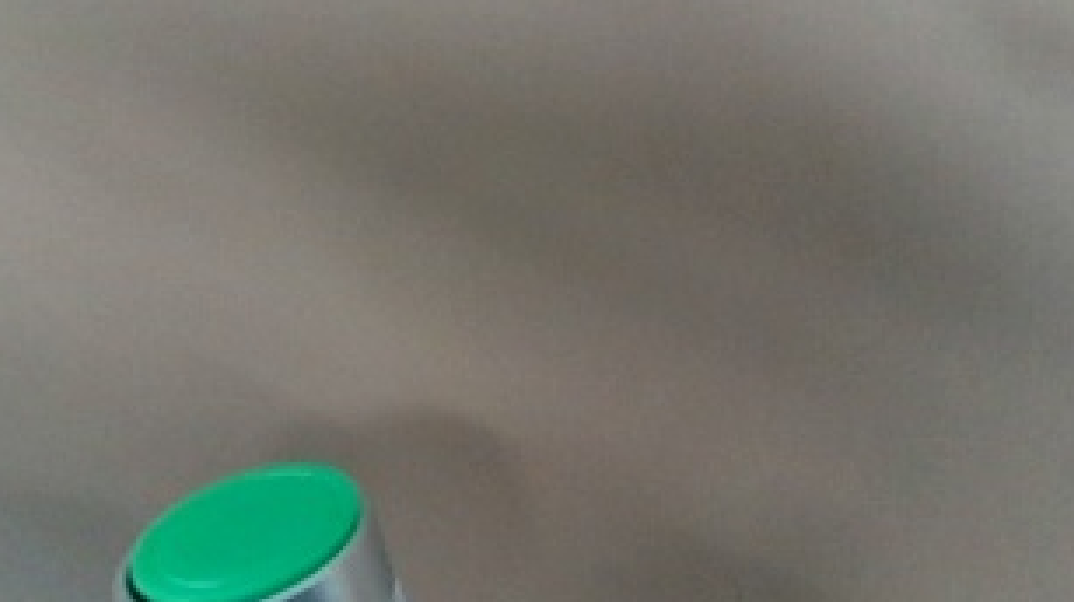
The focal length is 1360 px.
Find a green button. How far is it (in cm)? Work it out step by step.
Pixel: (253, 533)
Edge pixels: (136, 593), (355, 484)
Apparent span = √((355 - 136)² + (593 - 484)²) = 245 px
True span ≈ 2.5 cm
Distance from the camera = focal length × true span / apparent span = 1360 × 2.5 / 245 = 13.9 cm
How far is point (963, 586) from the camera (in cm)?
18.2
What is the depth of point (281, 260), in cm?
17.9
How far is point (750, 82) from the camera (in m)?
0.164
